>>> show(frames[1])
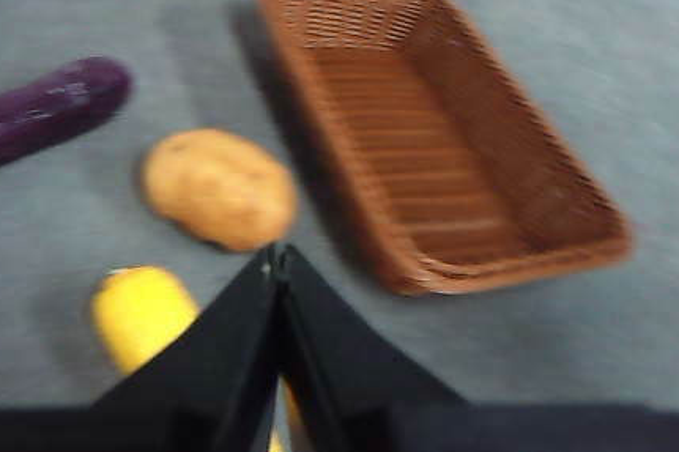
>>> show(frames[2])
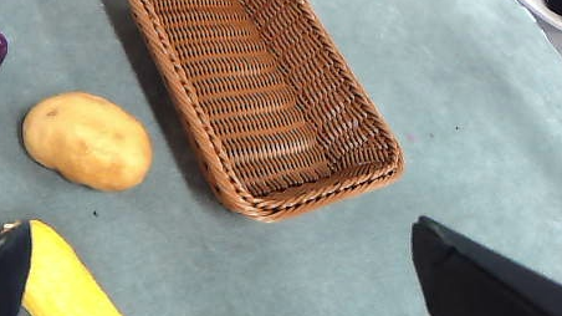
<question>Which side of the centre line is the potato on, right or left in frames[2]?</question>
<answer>left</answer>
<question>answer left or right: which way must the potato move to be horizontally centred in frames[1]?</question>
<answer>right</answer>
